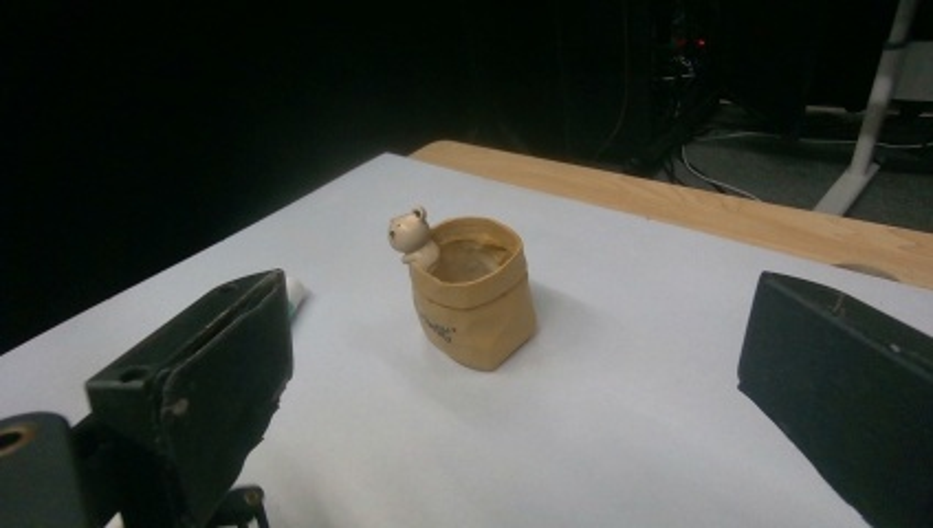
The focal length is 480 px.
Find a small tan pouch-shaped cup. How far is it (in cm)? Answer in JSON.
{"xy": [474, 291], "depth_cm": 27.6}
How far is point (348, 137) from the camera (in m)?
1.232
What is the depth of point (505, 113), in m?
1.670
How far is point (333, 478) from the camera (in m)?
0.276
